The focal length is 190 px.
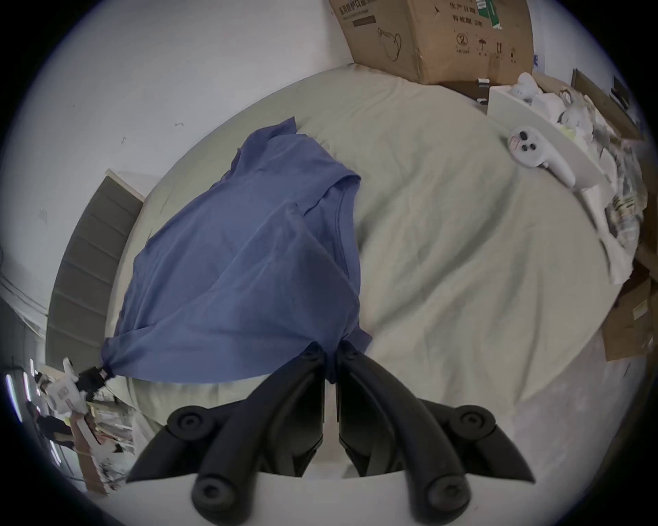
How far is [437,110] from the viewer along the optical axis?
25.3cm

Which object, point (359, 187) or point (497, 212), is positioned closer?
point (497, 212)

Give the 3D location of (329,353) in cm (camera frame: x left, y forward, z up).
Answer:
(0.0, 9.5, -4.7)

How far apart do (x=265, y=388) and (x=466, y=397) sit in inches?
6.24

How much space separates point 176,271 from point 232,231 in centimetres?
14.9

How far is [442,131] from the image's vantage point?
22.7cm

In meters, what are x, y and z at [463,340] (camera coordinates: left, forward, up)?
(-0.113, 0.130, -0.065)

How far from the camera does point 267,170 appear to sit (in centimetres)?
29.8

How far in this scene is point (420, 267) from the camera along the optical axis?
168mm

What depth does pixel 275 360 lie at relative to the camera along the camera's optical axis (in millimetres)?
177

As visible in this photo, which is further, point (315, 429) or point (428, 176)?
point (428, 176)

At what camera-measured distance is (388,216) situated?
0.20 metres

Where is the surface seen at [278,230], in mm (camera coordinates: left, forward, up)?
(61, 227, 39)

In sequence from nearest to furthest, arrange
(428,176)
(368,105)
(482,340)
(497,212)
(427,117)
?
(482,340)
(497,212)
(428,176)
(427,117)
(368,105)

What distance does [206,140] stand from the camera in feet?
2.22

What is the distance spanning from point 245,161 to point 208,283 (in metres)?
0.25

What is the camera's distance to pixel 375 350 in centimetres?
15.3

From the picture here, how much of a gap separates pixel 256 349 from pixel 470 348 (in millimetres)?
204

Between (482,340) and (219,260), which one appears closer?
(482,340)

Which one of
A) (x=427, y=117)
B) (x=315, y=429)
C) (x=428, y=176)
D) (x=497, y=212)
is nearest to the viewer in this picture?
(x=315, y=429)

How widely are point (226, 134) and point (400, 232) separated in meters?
0.75

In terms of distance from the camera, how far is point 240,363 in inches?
7.29

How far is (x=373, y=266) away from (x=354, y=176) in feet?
0.41
